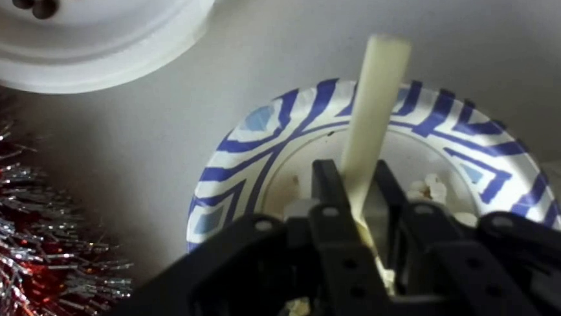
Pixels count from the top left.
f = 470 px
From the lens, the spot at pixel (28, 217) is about 22.7 centimetres away.
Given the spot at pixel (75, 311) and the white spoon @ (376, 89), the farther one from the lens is the spot at pixel (75, 311).
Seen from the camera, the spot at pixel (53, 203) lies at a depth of 23.7 centimetres.
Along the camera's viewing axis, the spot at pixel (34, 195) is 22.9 centimetres out.
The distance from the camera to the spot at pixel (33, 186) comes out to 23.3 centimetres.
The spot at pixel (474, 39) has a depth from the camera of 19.8 centimetres.
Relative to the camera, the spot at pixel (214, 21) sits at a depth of 21.3 centimetres.
